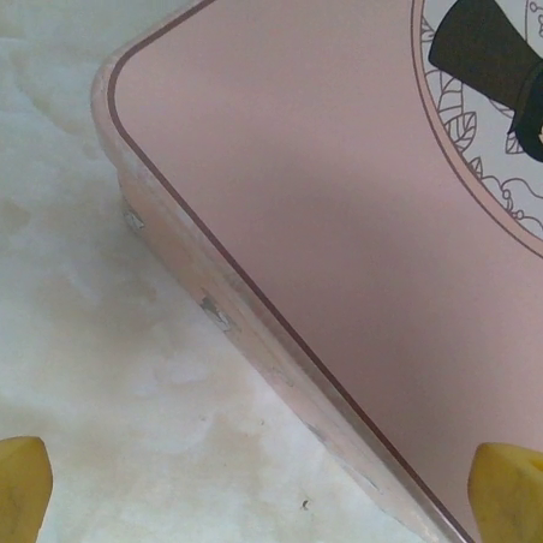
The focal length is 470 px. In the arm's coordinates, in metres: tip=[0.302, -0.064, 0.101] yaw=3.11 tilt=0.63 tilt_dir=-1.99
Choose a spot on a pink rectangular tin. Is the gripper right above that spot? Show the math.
Pink rectangular tin: at (362, 240)
Going straight down, the gripper lands at: (196, 410)
Gap right in the picture ≈ 0.026 m
Gap up in the picture ≈ 0.048 m
Picture right, in the arm's axes = (cos(yaw), sin(yaw)) = (cos(3.11), sin(3.11)) = (-1.000, 0.032)
Picture up, in the arm's axes = (-sin(yaw), cos(yaw)) = (-0.032, -1.000)
Move = gap right · picture right + gap up · picture up = 0.026 · (-1.000, 0.032) + 0.048 · (-0.032, -1.000) = (-0.028, -0.047) m
Goal = tip + move = (0.302, -0.064) + (-0.028, -0.047) = (0.274, -0.111) m
Distance to move = √((-0.028)² + (-0.047)²) = 0.055 m
Lined up (within 0.02 m)? 0.055 ≥ 0.02, so no
